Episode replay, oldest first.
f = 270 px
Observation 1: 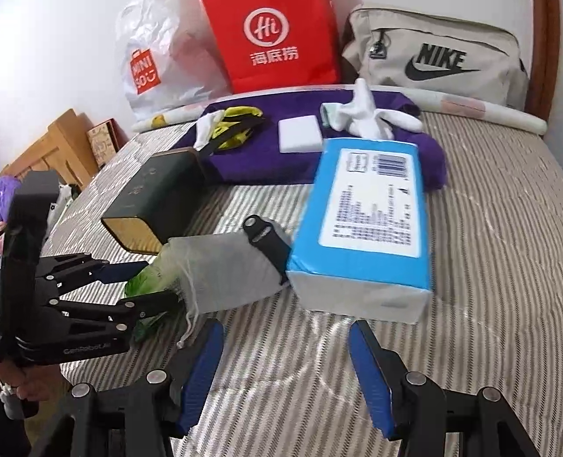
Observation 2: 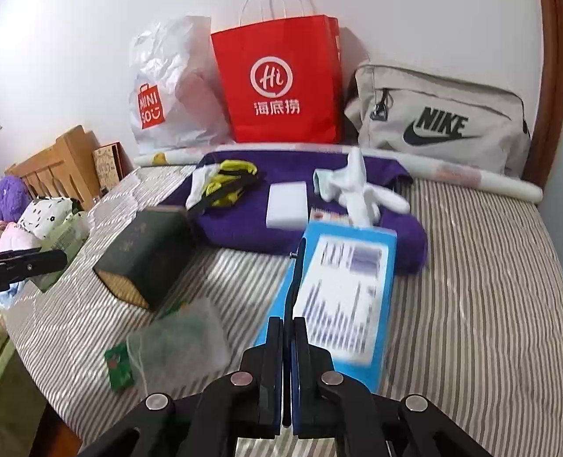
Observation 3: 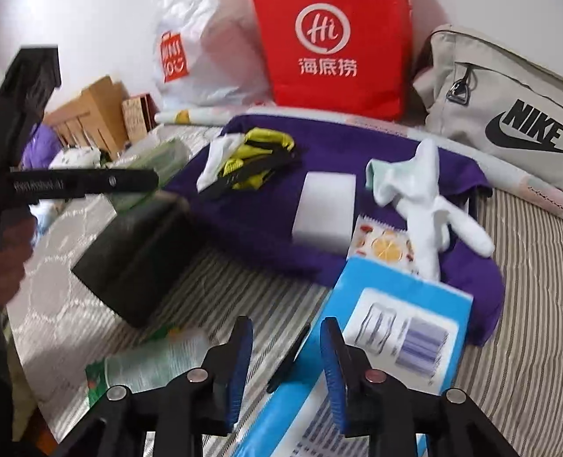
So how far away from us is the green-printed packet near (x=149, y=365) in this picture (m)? Somewhere near 0.190 m.
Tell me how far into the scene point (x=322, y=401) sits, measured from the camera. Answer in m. Looks like 0.113 m.
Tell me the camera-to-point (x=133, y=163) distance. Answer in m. Roughly 0.194 m from the viewpoint.
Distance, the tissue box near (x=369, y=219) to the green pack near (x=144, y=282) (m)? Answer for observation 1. My estimate is 0.195 m.
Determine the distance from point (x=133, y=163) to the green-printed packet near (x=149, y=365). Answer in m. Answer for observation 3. Just about 0.170 m.
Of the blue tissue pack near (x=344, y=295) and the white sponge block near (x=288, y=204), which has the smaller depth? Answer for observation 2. The blue tissue pack is closest.
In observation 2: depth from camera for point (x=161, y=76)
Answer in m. That's 0.468 m.
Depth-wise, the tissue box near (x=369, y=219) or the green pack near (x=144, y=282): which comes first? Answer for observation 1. The closer one is the tissue box.
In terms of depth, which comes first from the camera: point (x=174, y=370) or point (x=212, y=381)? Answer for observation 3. That's point (x=212, y=381).
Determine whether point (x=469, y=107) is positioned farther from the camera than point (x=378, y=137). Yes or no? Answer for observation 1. yes
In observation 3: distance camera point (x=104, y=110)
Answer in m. I'd say 0.762 m.
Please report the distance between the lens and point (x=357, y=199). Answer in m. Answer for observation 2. Its depth is about 0.320 m.
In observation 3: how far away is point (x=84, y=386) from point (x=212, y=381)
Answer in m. About 0.233 m apart.
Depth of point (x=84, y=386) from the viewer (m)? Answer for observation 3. It's 0.182 m away.
